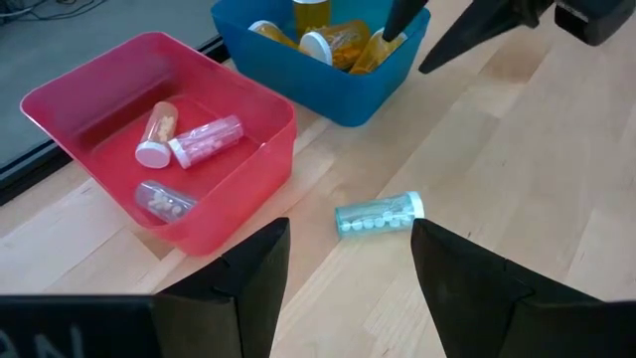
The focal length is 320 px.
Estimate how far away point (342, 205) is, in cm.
26.4
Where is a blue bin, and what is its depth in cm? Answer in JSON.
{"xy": [345, 95], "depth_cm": 28.4}
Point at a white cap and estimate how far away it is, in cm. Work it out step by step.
Pixel: (153, 152)
Opposite edges: (135, 152), (170, 158)
Size in the image = sqrt((170 - 135)^2 + (158 - 152)^2) = 36 px
Physical size: about 2.9 cm
Depth = focal length * physical size / size in the image = 320 * 2.9 / 36 = 25.8 cm
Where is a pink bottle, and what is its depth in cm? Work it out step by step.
Pixel: (215, 135)
Opposite edges: (175, 155), (240, 123)
Size in the image = sqrt((240 - 175)^2 + (155 - 123)^2) = 72 px
Physical size: about 6.2 cm
Depth = focal length * physical size / size in the image = 320 * 6.2 / 72 = 27.6 cm
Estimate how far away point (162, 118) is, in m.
0.29
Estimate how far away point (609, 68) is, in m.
0.36
